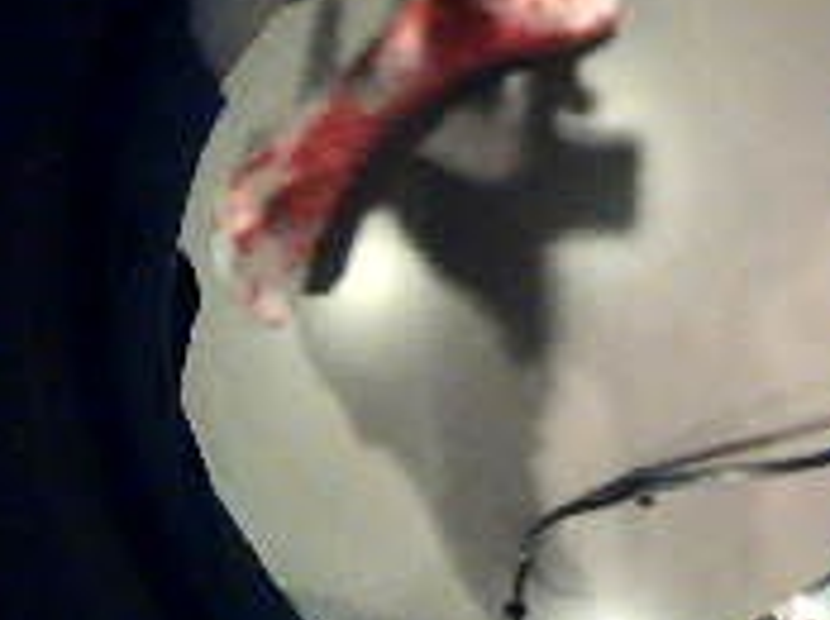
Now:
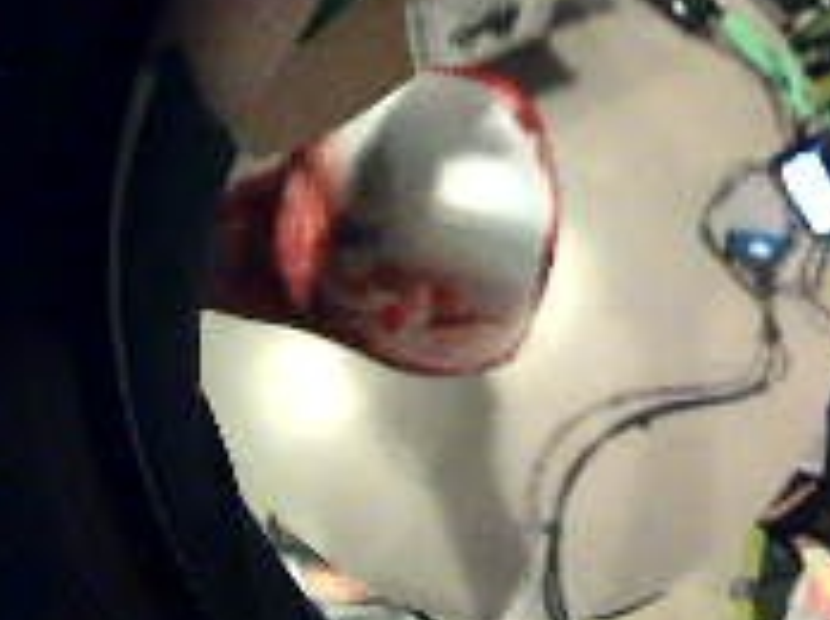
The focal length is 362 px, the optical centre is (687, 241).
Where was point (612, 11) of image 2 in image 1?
out of view
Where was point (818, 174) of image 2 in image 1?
out of view
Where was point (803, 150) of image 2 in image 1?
out of view
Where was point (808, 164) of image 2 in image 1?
out of view
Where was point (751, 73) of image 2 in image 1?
out of view
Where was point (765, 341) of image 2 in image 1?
out of view
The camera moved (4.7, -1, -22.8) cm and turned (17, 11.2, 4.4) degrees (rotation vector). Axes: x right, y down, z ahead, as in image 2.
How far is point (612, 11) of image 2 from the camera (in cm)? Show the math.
Match in image 1: out of view, so can't triangulate
Depth ≈ 41.5 cm
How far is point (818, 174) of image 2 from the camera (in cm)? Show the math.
Match in image 1: out of view, so can't triangulate
Depth ≈ 43.3 cm
